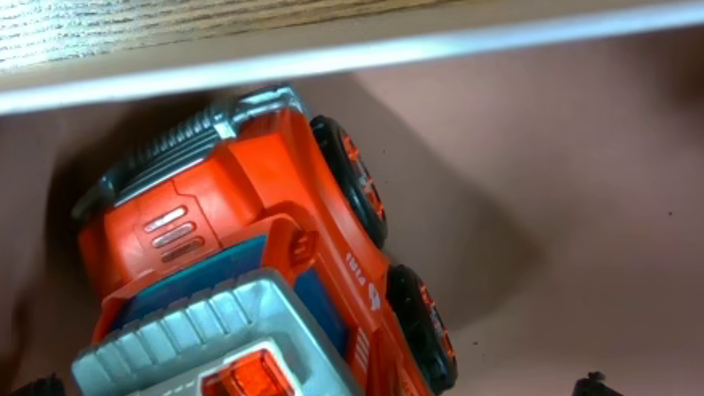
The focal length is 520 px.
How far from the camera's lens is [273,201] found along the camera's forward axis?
92mm

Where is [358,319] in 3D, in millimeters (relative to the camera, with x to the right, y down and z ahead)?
(1, 21, 90)

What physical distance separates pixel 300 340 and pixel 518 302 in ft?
0.306

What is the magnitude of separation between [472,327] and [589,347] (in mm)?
36

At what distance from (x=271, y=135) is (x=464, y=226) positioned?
6.9 cm

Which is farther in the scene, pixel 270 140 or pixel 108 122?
pixel 108 122

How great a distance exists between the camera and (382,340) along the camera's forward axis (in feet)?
0.311

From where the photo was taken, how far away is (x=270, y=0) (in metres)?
0.123

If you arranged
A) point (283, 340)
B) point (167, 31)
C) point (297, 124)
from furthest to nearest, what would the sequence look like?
point (167, 31) → point (297, 124) → point (283, 340)

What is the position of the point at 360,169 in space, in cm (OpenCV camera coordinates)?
(0.2, -0.6, 11.8)

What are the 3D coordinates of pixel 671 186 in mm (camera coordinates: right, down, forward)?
(83, -3, 140)

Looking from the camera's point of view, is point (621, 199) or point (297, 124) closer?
point (297, 124)

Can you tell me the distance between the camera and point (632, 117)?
13.3cm

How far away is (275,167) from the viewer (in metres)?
0.092

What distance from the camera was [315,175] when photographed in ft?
0.321

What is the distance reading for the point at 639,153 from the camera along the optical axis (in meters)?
0.137

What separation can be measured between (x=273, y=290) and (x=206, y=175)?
0.094 feet

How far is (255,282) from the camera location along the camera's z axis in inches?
2.90

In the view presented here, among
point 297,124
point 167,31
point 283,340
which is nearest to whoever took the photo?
point 283,340

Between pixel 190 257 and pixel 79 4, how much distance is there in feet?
0.244

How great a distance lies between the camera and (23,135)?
0.122 metres

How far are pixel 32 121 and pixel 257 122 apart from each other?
0.216 feet
